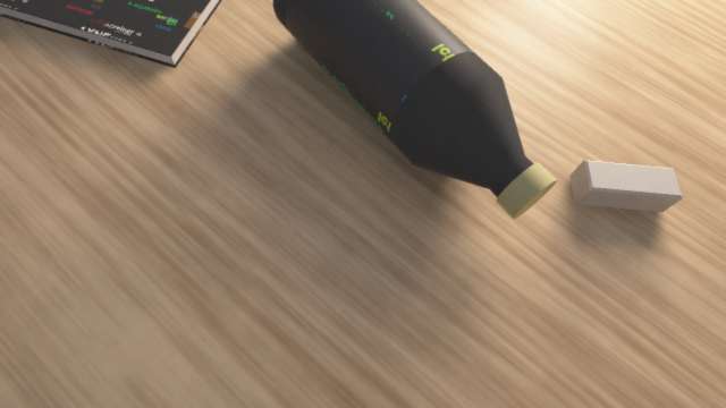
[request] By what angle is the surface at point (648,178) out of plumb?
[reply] 90°
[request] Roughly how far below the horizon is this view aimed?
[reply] 62°
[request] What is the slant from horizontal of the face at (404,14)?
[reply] 3°
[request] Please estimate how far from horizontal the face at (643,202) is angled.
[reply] 90°
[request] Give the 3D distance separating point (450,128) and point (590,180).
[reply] 9.8 cm
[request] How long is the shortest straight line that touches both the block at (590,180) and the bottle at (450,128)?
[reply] 3.4 cm
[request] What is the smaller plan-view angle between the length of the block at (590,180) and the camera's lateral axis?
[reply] 3°
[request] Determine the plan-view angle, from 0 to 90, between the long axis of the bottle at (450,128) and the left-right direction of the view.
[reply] 52°
